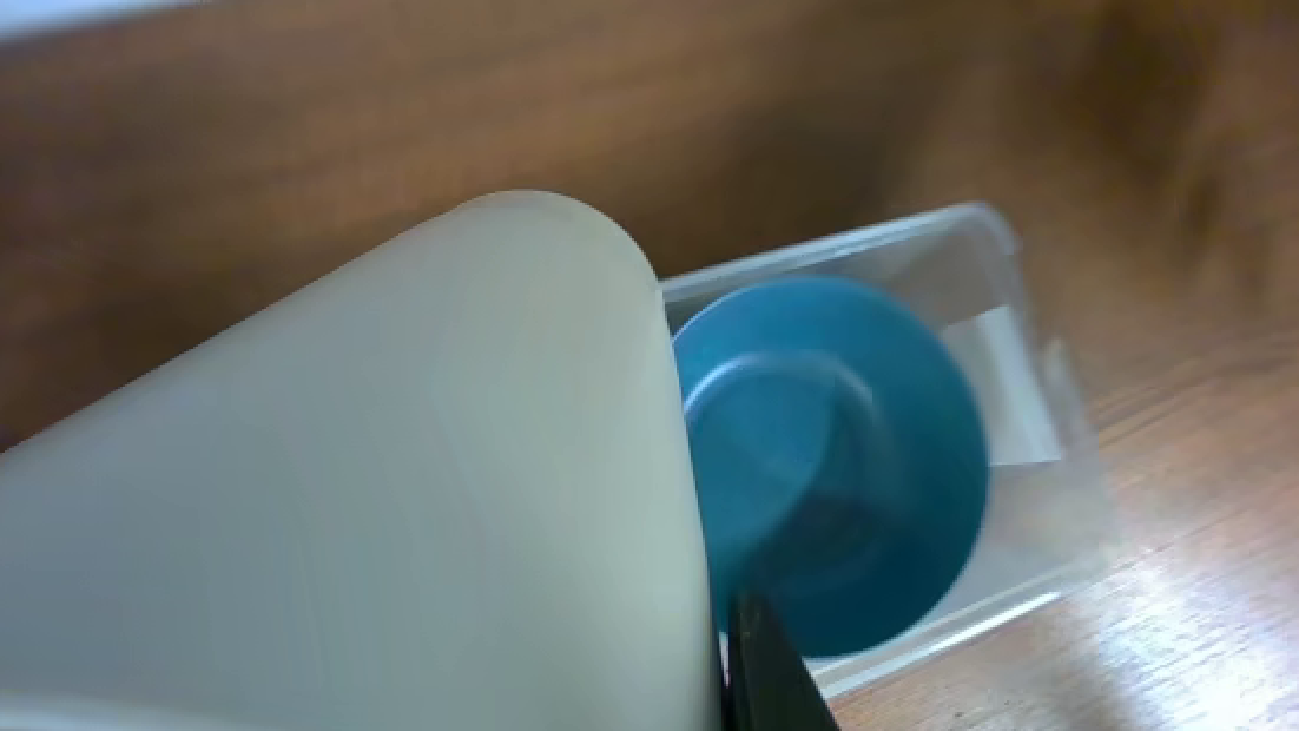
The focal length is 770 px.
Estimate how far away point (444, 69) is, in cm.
43.3
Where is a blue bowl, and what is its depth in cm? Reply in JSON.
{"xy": [840, 451], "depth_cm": 40.7}
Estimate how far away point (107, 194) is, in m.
0.389
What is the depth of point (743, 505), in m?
0.396
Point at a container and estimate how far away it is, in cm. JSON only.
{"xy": [939, 255], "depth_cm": 38.7}
